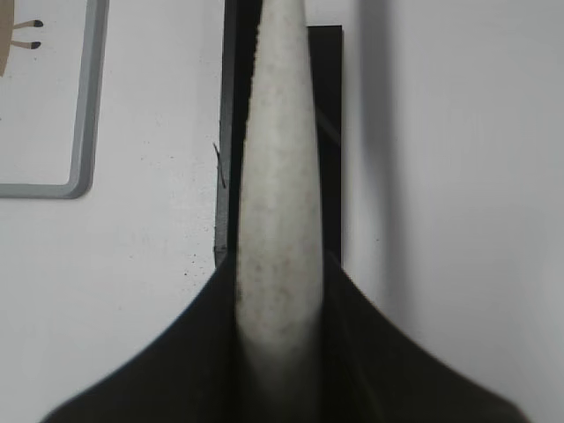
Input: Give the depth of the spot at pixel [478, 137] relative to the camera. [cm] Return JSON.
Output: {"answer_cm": 26.5}
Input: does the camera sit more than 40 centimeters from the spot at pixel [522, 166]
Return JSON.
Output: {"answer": false}
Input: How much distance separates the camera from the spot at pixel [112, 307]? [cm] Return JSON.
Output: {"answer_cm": 27.6}
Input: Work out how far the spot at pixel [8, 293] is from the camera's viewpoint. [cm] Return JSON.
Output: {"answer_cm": 28.3}
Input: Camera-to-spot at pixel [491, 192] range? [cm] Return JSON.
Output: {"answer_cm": 26.1}
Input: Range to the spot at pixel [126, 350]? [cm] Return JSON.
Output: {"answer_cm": 27.2}
